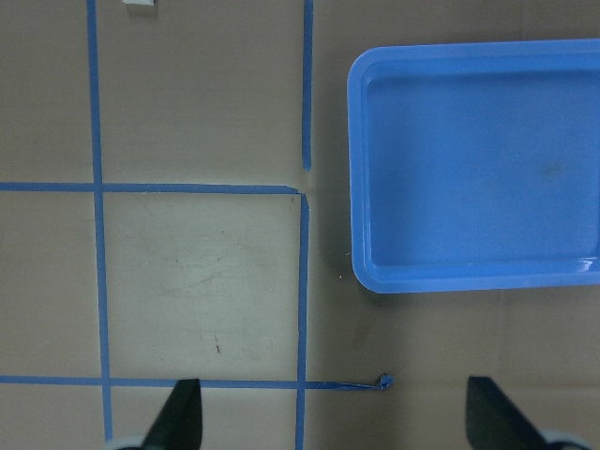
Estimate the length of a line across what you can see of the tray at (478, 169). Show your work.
Physical span: about 26.5 cm
Opposite edges: (472, 43), (479, 289)
Span in the image = sqrt((479 - 472)^2 + (289 - 43)^2) = 246 px
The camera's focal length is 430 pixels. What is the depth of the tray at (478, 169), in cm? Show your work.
Distance from the camera = focal length * physical span / span in the image = 430 * 26.5 / 246 = 46.3 cm
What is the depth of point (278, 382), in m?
0.537
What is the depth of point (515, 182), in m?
0.502
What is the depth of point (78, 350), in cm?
53.3
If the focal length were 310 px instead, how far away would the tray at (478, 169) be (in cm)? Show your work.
Distance from the camera = focal length * physical span / span in the image = 310 * 26.5 / 246 = 33.4 cm
